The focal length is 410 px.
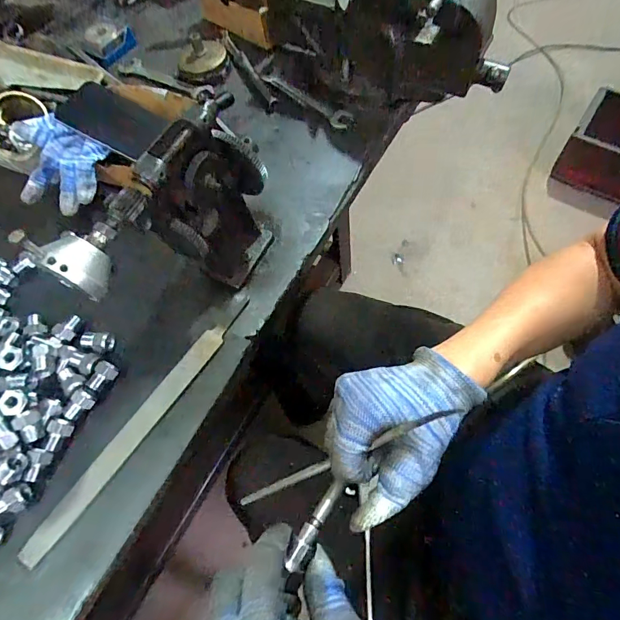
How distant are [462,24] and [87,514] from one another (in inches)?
25.80

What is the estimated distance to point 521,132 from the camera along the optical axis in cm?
137.9

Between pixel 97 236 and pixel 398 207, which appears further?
pixel 398 207

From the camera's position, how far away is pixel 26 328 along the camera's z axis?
458mm

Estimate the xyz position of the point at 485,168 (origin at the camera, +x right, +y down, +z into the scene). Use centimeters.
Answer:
(60.0, -48.3, 137.6)

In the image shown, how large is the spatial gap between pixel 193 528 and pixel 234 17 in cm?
92.0

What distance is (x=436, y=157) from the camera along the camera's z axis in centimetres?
132.6

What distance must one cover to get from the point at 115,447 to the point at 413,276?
34.71 inches

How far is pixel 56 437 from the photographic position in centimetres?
40.4

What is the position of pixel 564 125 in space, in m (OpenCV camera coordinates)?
(0.912, -0.659, 1.424)

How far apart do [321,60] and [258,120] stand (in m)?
0.122

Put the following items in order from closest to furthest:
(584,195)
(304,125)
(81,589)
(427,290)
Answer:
1. (81,589)
2. (304,125)
3. (427,290)
4. (584,195)

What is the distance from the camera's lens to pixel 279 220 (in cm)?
51.9

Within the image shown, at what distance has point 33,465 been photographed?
395 mm

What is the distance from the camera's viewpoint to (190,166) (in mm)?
377

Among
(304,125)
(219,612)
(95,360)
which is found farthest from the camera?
(304,125)

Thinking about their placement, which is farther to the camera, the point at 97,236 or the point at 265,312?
the point at 265,312

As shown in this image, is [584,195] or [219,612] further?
[584,195]

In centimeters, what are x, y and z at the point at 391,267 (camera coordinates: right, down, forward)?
(22.7, -11.9, 112.8)

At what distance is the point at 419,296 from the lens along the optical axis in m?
1.095

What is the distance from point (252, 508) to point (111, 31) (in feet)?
2.523

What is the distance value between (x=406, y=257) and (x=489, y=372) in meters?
0.891

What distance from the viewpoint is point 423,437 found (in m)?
0.255
